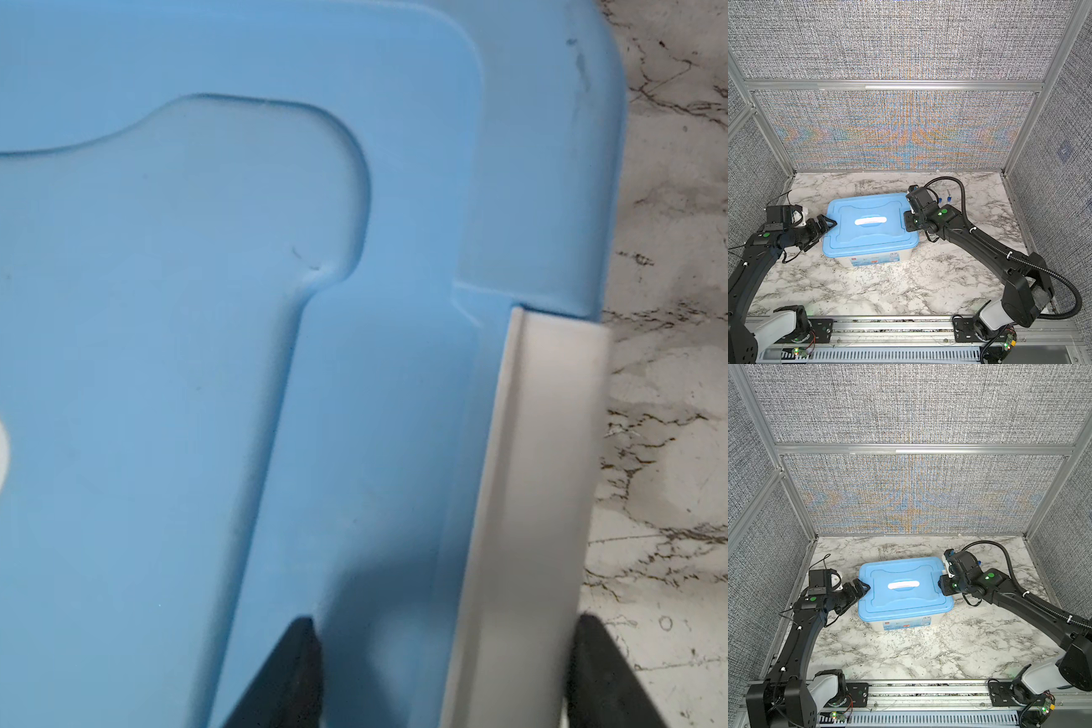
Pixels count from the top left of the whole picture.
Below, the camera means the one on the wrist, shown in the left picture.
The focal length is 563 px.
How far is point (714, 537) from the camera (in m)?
0.247
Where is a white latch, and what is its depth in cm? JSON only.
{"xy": [521, 514], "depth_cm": 9.0}
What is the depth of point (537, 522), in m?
0.089
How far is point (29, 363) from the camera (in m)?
0.115
